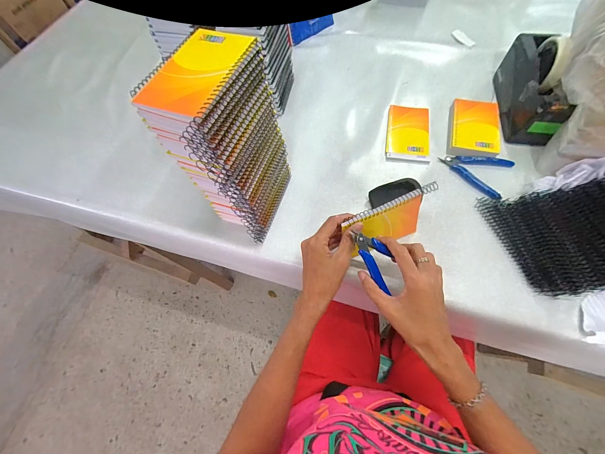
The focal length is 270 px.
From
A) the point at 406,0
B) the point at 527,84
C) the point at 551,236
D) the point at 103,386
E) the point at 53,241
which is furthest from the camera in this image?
the point at 53,241

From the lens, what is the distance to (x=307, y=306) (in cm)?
36.1

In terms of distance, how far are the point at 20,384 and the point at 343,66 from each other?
1.578 metres

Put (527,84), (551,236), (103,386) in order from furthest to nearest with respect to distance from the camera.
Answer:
(103,386)
(527,84)
(551,236)

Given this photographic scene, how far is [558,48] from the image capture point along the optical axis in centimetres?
44.4

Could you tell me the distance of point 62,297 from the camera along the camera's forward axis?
1196 millimetres

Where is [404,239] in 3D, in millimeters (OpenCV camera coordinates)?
(166, 21, 438)

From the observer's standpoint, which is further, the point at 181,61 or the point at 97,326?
the point at 97,326

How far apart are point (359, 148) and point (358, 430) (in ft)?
1.471

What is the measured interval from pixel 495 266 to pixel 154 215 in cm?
57.6

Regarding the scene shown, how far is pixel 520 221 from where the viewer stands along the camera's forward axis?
42.2cm

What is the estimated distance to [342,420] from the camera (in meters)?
0.257

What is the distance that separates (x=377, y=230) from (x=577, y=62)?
1.290 ft

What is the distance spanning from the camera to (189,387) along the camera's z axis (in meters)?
1.041

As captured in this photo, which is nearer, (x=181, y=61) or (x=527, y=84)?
(x=181, y=61)

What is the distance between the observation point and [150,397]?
3.347ft

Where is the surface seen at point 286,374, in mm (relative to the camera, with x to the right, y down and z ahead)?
(-20, 186, 339)

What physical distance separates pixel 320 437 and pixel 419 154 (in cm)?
46.8

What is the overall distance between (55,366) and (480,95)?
1657 mm

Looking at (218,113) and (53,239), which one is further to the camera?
(53,239)

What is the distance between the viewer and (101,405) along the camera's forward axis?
998mm

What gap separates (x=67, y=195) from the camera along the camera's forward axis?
20.33 inches

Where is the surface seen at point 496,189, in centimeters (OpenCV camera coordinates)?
(33.8, -6.5, 46.7)
